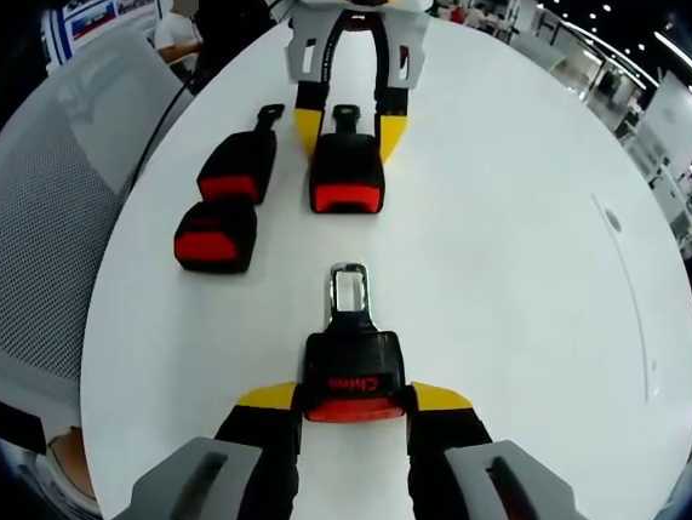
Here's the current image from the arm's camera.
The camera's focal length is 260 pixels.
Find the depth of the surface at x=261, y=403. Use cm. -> 8.2 centimeters
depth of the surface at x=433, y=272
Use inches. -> 6.7 inches
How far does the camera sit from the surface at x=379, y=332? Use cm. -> 12.8 centimeters
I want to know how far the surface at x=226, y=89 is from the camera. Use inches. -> 11.6 inches
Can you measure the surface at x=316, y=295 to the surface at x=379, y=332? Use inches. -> 1.9 inches
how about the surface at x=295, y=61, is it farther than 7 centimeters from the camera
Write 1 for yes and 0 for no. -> 1
